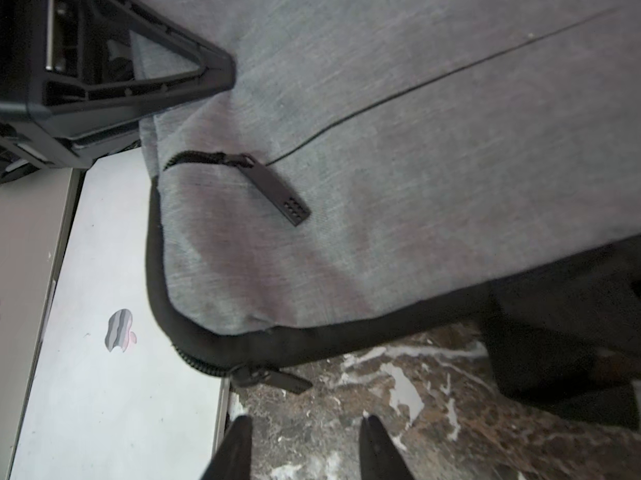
fingertip distance (the small zip slider at (252, 169)): 3.5 inches.
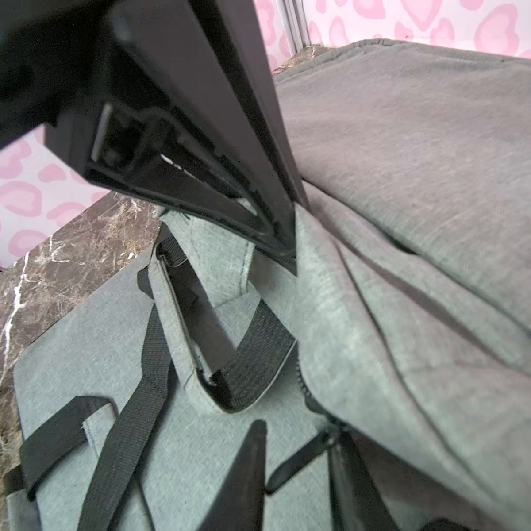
fingertip distance (the fabric at (505, 186)): 4.3 inches.
